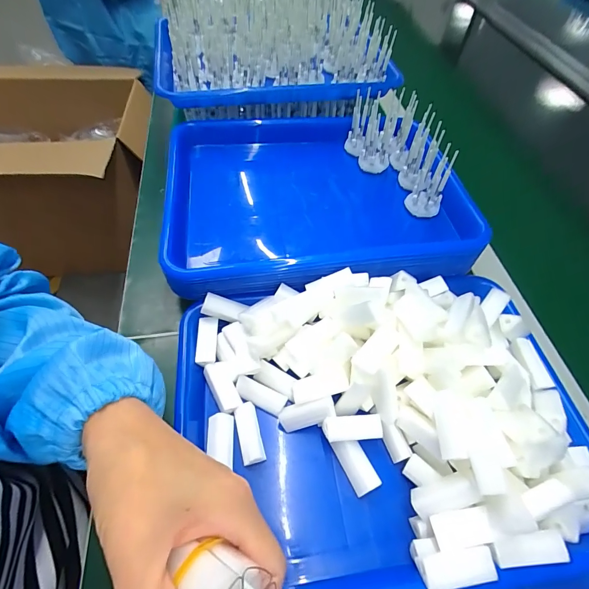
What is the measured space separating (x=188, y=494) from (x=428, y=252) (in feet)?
0.938

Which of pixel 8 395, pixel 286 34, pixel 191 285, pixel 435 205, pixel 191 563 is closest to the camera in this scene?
pixel 191 563

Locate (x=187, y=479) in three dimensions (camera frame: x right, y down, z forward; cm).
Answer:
(-5.5, 9.5, 17.9)

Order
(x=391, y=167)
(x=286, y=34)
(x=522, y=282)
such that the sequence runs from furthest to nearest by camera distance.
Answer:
(x=522, y=282) > (x=286, y=34) > (x=391, y=167)

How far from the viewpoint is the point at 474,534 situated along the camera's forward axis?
0.230m

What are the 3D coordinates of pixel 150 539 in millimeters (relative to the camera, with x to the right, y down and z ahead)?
(-66, 113, 161)

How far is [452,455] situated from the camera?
9.30 inches

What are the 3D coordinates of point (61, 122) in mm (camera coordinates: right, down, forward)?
(-784, -578, 1170)

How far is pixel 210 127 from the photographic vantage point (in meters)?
0.443

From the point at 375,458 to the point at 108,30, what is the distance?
4.814ft

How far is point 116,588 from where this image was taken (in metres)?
0.148

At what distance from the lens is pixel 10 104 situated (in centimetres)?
110.2

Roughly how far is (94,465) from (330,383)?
17.3 cm

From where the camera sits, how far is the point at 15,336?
0.789 feet

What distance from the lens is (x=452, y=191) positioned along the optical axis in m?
0.380

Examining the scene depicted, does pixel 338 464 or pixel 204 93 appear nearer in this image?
pixel 338 464

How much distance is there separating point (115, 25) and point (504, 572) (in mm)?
1567

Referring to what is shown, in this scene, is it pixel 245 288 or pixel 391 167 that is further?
pixel 391 167

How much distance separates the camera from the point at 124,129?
121.9 cm

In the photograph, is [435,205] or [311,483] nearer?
[311,483]

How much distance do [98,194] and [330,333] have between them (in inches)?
36.22

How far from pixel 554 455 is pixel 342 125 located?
417 millimetres

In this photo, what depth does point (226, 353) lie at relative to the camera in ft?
1.067
